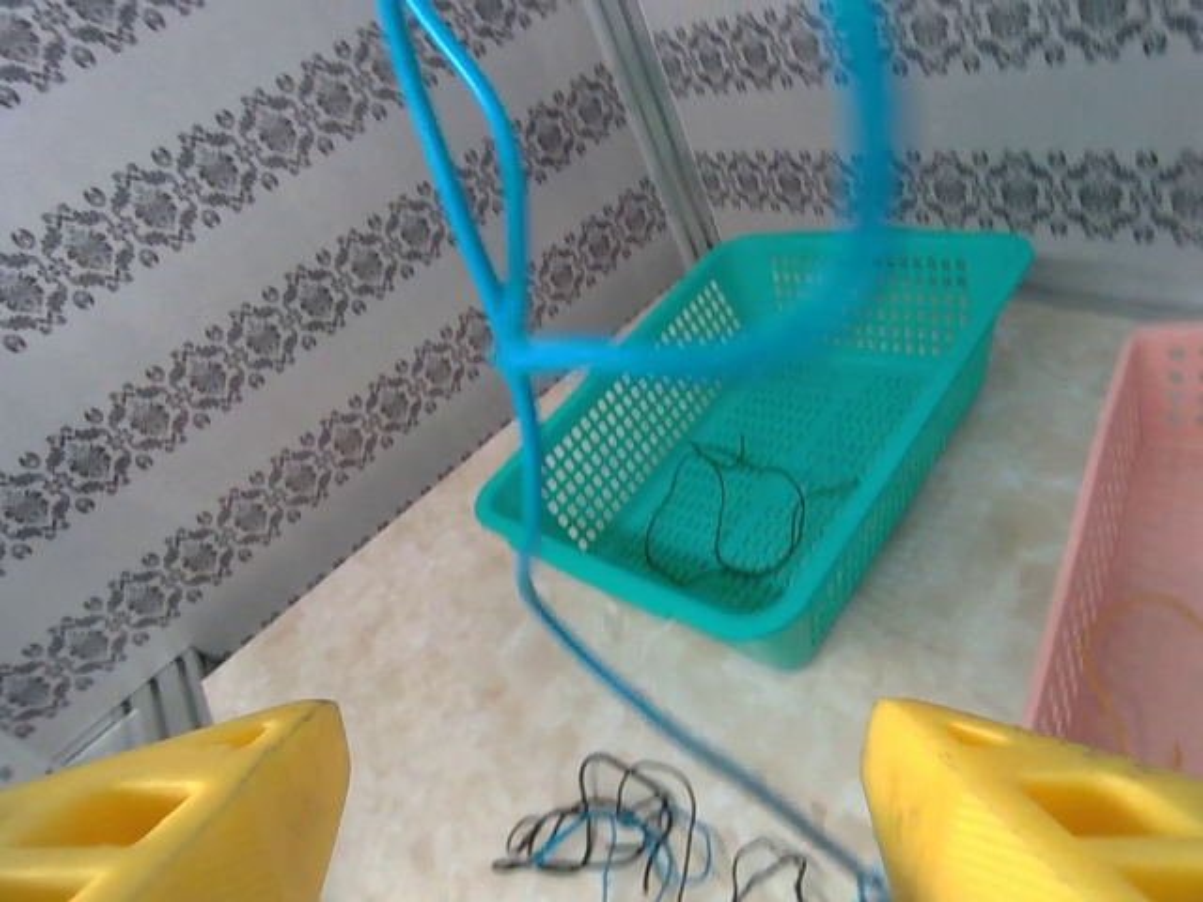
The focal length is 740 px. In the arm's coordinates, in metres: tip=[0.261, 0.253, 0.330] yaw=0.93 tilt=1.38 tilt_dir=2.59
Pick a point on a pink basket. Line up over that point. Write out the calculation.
Pink basket: at (1117, 686)
Where the gripper would land: below the image
Error right in the image ≈ 0.143 m
Error up in the image ≈ 0.163 m
Image right, in the arm's axes = (cos(yaw), sin(yaw)) = (cos(0.93), sin(0.93)) = (0.598, 0.802)
Image up, in the arm's axes = (-sin(yaw), cos(yaw)) = (-0.802, 0.598)
Move = error right × image right + error up × image up = 0.143 × (0.598, 0.802) + 0.163 × (-0.802, 0.598) = (-0.045, 0.212) m
Goal = tip + move = (0.261, 0.253) + (-0.045, 0.212) = (0.216, 0.465) m
Length of the move = √((-0.045)² + 0.212²) = 0.217 m
Lined up already (within 0.02 m)? 0.217 ≥ 0.02, so no
